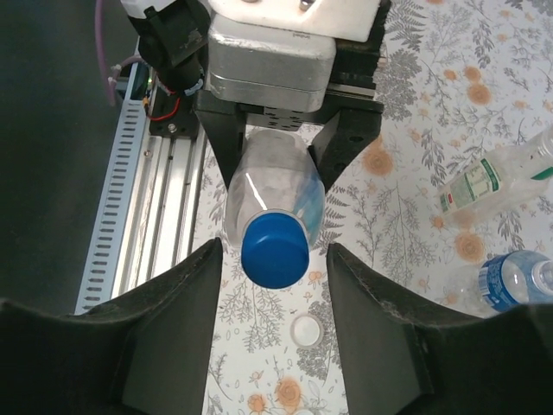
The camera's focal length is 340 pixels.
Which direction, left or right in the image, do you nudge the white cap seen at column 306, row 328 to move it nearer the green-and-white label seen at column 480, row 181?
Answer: Right.
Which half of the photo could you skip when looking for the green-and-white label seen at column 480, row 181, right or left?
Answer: Left.
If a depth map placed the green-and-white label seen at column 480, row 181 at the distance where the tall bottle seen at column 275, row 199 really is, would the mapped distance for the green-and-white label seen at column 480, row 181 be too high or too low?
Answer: Too low.
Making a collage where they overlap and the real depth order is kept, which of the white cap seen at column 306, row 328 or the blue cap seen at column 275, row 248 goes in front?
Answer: The blue cap.
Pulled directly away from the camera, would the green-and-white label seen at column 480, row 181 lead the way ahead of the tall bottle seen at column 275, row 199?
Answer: Yes.
